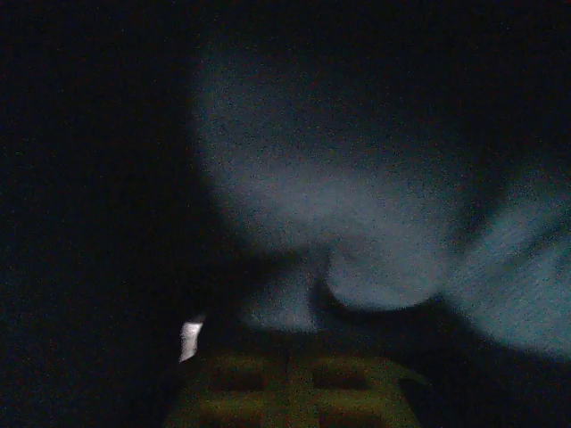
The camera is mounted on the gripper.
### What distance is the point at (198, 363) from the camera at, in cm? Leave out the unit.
7.1

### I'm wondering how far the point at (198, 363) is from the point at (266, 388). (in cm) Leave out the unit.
1.7

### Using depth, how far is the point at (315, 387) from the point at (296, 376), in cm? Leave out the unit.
0.4

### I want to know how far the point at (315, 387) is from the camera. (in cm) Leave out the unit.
6.5

